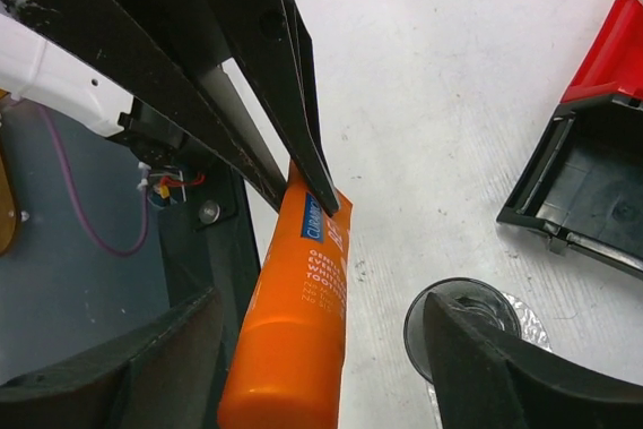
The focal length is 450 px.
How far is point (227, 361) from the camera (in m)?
0.520
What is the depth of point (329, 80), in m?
0.537
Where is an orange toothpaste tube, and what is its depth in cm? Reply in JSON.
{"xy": [280, 397], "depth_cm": 9.5}
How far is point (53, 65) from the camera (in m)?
0.386
